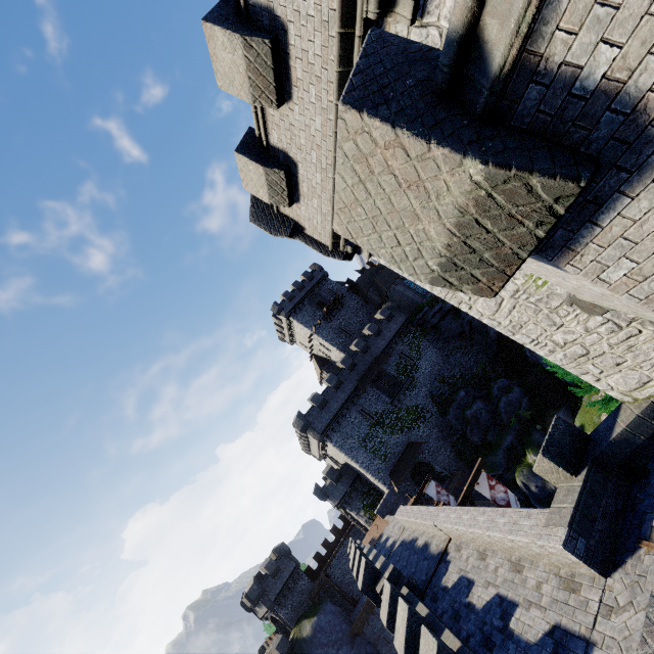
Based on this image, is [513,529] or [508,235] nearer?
[508,235]

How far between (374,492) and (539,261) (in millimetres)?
41734

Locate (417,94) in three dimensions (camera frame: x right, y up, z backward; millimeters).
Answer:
(690, 1773, -2494)

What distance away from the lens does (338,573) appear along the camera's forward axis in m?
43.7

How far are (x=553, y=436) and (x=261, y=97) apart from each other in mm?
11585

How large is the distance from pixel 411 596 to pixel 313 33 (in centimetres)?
1849

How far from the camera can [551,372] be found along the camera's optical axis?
109 feet

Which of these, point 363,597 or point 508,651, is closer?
point 508,651

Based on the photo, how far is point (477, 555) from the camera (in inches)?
508

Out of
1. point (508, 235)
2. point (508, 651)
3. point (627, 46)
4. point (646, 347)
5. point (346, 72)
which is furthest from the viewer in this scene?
point (508, 651)

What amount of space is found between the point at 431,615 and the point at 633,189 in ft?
45.4

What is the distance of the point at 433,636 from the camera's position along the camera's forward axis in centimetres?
816

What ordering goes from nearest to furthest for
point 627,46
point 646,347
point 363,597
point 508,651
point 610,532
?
1. point 627,46
2. point 646,347
3. point 610,532
4. point 508,651
5. point 363,597

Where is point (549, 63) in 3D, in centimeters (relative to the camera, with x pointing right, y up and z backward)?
(135, 160, -199)

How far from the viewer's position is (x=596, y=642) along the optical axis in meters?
6.71

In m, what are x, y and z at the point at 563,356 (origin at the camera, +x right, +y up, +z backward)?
(6.27, -0.77, -8.67)

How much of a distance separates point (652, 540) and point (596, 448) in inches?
84.2

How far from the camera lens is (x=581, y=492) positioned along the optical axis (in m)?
8.16

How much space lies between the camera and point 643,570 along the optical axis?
265 inches

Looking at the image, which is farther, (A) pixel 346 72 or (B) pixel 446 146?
(A) pixel 346 72

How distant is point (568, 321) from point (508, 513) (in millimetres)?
6773

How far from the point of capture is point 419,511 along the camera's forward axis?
19797mm

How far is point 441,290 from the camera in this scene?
385 inches
